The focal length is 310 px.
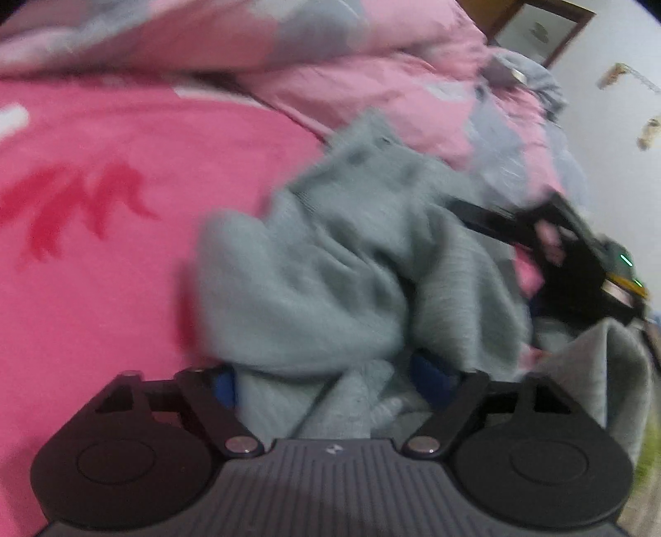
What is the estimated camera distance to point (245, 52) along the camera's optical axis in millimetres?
291

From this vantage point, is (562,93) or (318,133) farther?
(562,93)

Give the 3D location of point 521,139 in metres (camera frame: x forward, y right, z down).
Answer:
(0.436, 0.340, -0.258)

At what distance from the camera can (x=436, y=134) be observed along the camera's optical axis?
1.217ft

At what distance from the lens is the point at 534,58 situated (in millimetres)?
1880

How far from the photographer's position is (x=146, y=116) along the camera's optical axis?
8.29 inches

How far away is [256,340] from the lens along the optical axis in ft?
0.369

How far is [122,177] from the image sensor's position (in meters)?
0.165

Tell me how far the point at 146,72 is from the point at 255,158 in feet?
0.663

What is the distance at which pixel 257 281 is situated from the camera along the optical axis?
118 millimetres

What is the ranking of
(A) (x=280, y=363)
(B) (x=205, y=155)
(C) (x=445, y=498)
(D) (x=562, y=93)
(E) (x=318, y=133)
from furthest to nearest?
(D) (x=562, y=93) > (E) (x=318, y=133) > (B) (x=205, y=155) > (A) (x=280, y=363) > (C) (x=445, y=498)

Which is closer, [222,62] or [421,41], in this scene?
[222,62]

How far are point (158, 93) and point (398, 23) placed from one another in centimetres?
36.0

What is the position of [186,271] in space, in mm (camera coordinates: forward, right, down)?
(154, -79, -6)

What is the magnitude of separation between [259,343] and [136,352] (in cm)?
6.1

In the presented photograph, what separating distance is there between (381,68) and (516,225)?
342mm

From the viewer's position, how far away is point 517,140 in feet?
1.419

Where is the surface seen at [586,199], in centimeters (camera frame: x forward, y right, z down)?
(53.7, 61.6, -20.0)

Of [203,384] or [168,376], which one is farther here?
[168,376]

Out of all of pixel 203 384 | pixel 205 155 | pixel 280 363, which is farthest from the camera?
pixel 205 155

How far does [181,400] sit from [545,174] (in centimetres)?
62.4

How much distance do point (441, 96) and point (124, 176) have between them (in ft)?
1.505

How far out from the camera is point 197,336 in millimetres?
137
